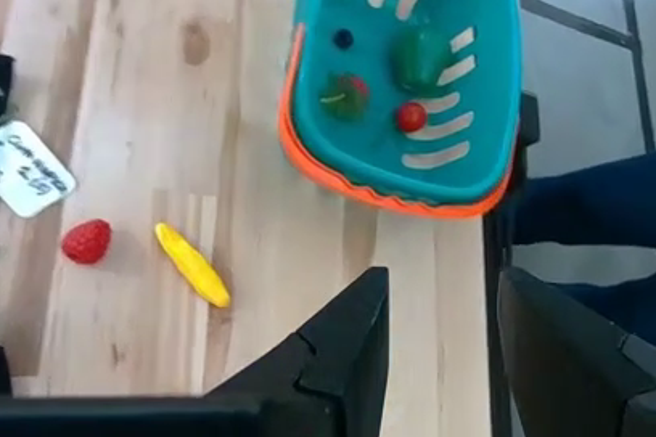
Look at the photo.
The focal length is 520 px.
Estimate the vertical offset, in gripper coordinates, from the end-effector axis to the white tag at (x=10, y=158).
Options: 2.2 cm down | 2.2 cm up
2.2 cm down

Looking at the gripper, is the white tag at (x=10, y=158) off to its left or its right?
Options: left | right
left

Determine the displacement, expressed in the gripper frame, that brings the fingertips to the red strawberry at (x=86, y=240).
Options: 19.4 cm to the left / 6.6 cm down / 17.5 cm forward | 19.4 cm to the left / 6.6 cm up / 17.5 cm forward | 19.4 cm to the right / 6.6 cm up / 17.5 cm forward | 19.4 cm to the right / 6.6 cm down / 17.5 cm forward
19.4 cm to the left / 6.6 cm down / 17.5 cm forward

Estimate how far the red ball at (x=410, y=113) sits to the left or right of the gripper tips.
0.7 cm to the left

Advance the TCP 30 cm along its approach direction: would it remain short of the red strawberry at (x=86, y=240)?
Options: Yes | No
No

